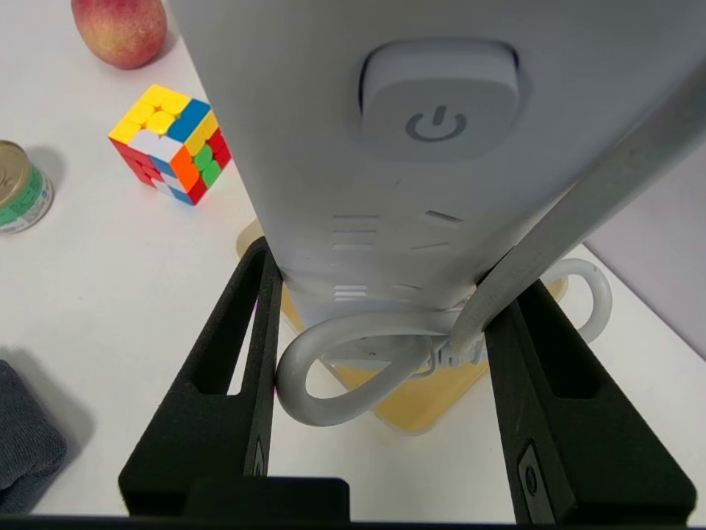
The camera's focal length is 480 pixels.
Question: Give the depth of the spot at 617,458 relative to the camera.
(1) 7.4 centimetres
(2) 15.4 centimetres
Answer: (1) 7.4 centimetres

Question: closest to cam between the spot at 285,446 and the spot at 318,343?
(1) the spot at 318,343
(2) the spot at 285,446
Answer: (1) the spot at 318,343

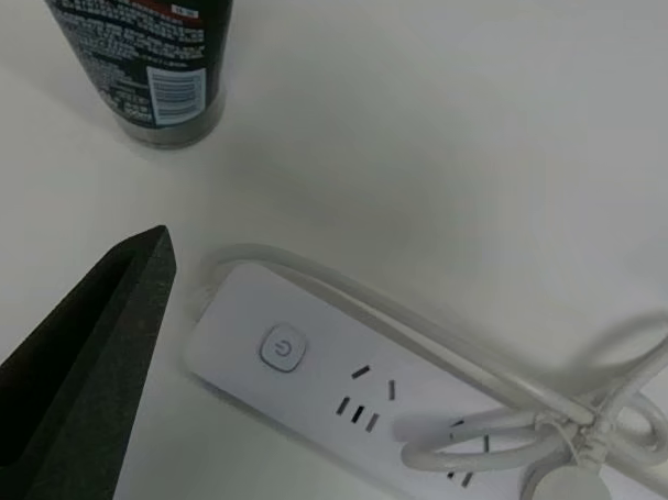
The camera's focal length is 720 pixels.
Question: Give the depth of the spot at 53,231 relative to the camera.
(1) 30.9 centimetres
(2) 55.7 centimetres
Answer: (1) 30.9 centimetres

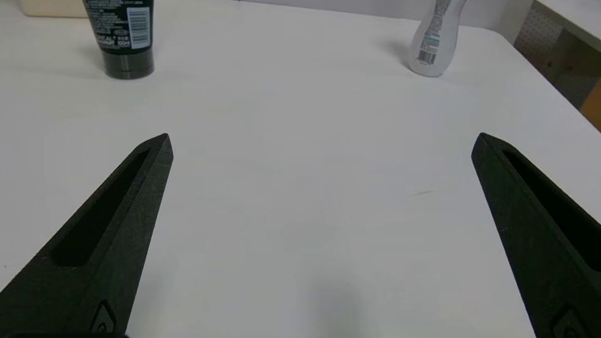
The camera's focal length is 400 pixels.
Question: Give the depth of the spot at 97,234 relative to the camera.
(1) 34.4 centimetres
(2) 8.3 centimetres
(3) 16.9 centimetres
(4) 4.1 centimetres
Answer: (2) 8.3 centimetres

